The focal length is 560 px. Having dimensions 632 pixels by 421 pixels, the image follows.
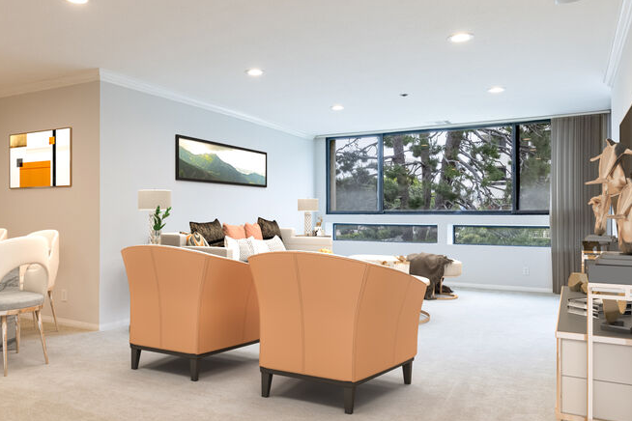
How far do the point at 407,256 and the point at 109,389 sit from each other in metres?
5.06

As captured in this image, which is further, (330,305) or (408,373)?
(408,373)

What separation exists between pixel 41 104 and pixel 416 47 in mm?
3868

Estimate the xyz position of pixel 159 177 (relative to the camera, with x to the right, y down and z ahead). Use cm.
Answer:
(-176, -37, 612)

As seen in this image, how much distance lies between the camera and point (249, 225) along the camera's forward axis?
7.49 meters

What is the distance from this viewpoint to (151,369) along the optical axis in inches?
155

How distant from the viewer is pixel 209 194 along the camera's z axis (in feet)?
23.0

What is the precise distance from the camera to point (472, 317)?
20.7ft

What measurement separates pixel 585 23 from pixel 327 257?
281cm

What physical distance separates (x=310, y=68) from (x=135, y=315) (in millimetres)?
2929

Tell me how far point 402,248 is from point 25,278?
6.14 m

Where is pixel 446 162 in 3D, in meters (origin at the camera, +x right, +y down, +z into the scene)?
(2.04, -0.75, 9.15)

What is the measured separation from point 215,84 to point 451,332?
138 inches

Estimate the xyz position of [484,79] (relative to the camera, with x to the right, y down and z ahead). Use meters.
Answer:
(1.72, -1.35, 6.02)

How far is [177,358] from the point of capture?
168 inches

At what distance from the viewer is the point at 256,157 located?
26.7 feet

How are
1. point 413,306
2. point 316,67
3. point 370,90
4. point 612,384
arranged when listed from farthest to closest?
point 370,90
point 316,67
point 413,306
point 612,384

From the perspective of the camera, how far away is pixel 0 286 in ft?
13.9

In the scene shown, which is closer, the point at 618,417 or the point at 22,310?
the point at 618,417

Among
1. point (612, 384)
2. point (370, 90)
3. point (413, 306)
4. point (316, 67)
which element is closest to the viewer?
point (612, 384)

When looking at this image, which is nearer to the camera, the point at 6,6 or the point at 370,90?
the point at 6,6

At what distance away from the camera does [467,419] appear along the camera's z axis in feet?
10.4

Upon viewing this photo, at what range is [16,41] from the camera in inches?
170
